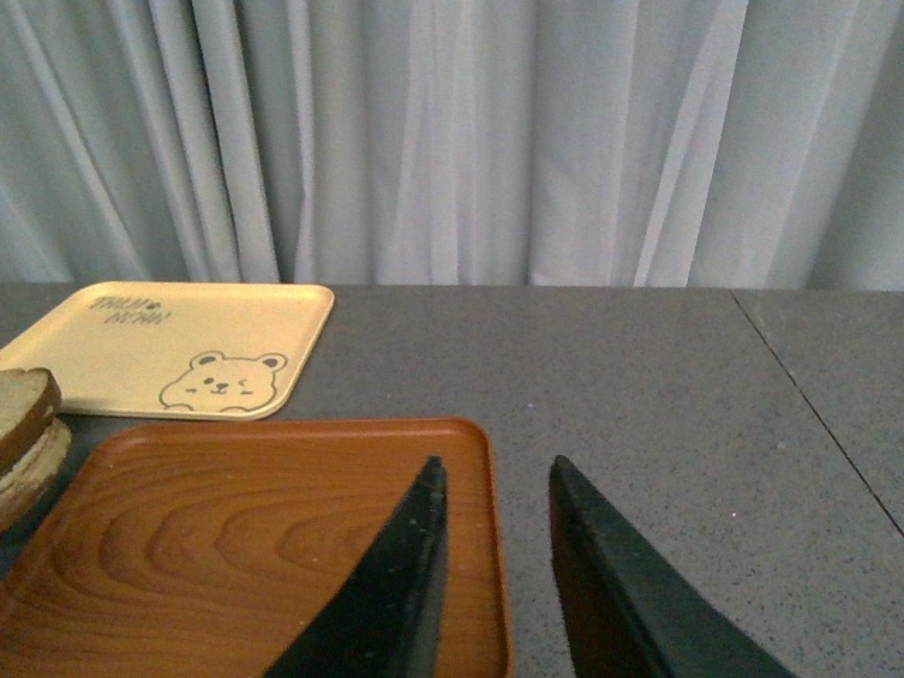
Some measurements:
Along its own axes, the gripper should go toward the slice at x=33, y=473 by 27.9 cm left and 18.2 cm down.
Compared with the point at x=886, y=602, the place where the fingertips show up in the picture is higher.
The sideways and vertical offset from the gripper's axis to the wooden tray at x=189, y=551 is 18.1 cm left and 23.1 cm down.
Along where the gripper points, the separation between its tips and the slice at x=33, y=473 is 19.3 cm.
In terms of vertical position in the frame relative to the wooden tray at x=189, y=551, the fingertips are further up.
